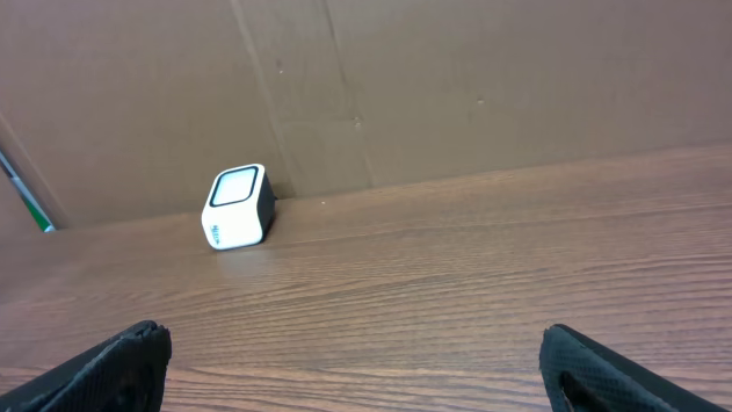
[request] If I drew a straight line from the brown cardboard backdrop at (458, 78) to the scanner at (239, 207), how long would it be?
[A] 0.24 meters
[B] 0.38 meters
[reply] [B]
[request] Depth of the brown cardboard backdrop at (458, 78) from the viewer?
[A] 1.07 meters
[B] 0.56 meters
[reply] [B]
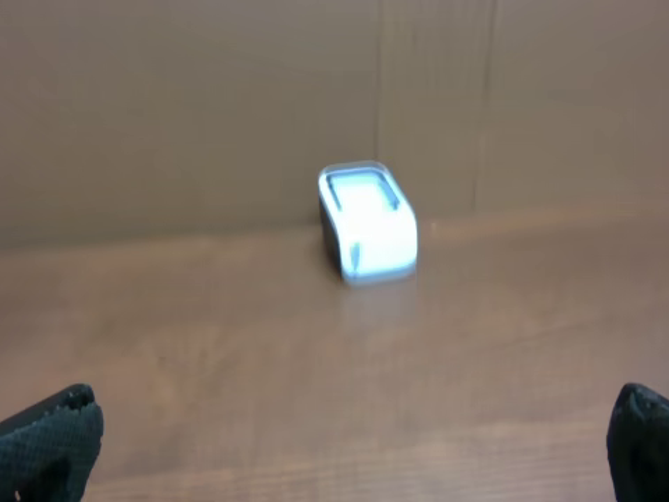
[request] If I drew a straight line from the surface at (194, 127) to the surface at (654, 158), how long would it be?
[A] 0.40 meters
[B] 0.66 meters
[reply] [B]
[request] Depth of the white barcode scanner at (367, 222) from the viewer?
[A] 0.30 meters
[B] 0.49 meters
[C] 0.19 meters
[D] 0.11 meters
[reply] [B]
